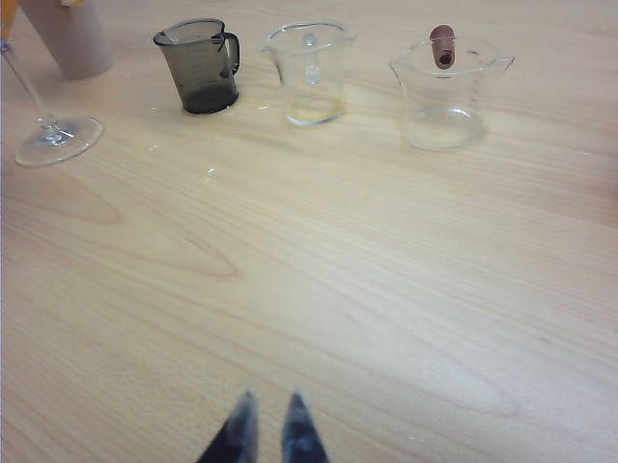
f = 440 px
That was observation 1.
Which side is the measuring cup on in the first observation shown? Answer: left
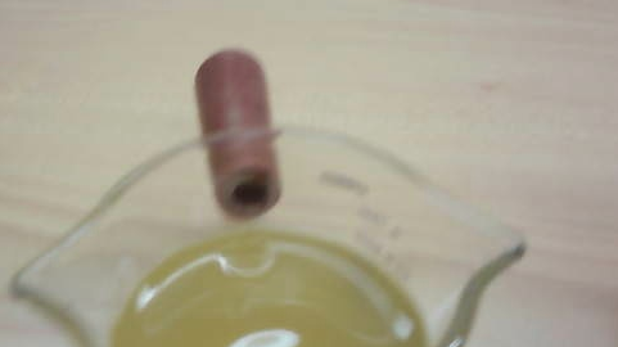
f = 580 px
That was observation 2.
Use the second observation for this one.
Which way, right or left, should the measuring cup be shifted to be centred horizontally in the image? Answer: left
